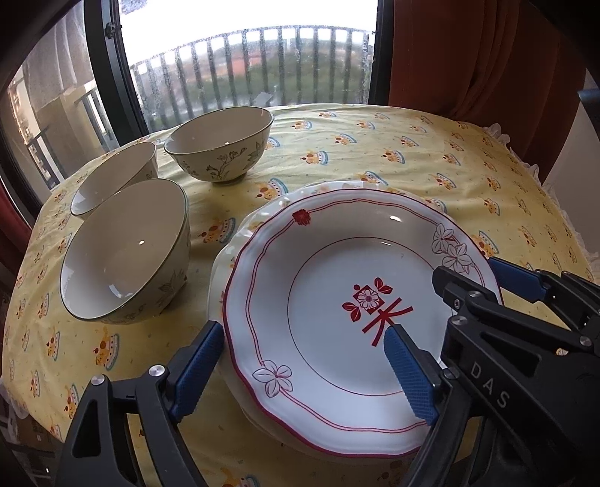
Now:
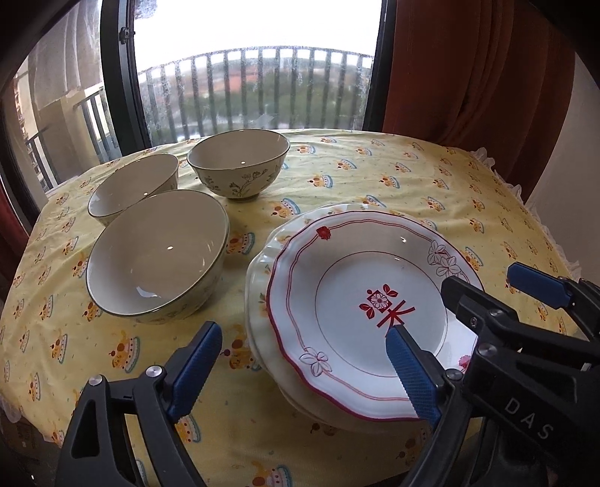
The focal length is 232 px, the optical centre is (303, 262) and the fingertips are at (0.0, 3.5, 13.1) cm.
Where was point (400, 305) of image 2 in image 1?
[394, 304]
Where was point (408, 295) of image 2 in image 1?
[406, 291]
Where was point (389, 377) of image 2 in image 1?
[370, 395]
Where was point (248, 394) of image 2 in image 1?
[216, 398]
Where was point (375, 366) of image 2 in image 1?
[357, 381]
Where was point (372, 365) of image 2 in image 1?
[353, 379]
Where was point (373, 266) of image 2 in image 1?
[364, 256]
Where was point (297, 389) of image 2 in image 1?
[252, 408]
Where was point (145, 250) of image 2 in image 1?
[119, 245]
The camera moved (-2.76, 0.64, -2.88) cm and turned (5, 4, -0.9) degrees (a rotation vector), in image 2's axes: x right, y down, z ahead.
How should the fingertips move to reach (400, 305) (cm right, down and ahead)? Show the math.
In image 1: (394, 304)
Lens distortion: too large to triangulate
Depth by eye: about 16.7 cm
Right of the camera: about 7.6 cm
Down from the camera: about 3.3 cm
From the fingertips = (right, down, depth) - fingertips = (7.6, 3.3, 16.7) - (0.0, 3.5, 13.1) = (7.6, -0.2, 3.6) cm
Is that point where the fingertips would close? no
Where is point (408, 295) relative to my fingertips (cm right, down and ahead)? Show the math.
In image 1: (406, 291)
Lens distortion: too large to triangulate
Depth by eye: about 17.3 cm
Right of the camera: about 8.6 cm
Down from the camera: about 2.7 cm
From the fingertips = (right, down, depth) - fingertips = (8.6, 2.7, 17.3) - (0.0, 3.5, 13.1) = (8.6, -0.8, 4.2) cm
Is that point where the fingertips would close? no
